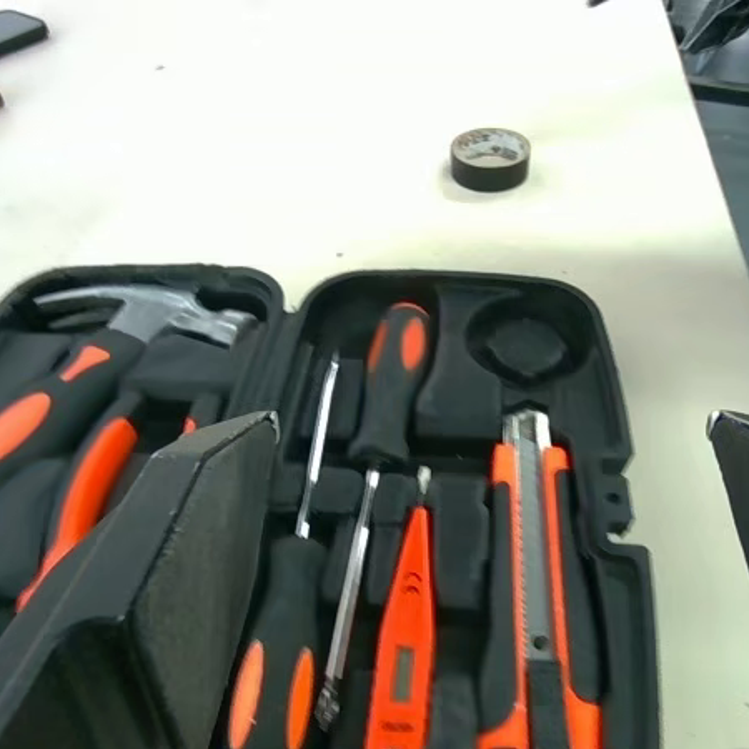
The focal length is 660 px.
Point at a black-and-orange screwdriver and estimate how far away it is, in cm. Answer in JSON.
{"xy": [396, 739], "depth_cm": 19.2}
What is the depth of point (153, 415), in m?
0.274
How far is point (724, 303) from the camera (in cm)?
34.3
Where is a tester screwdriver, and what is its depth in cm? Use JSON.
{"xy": [396, 358], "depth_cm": 28.3}
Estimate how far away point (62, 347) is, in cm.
29.3
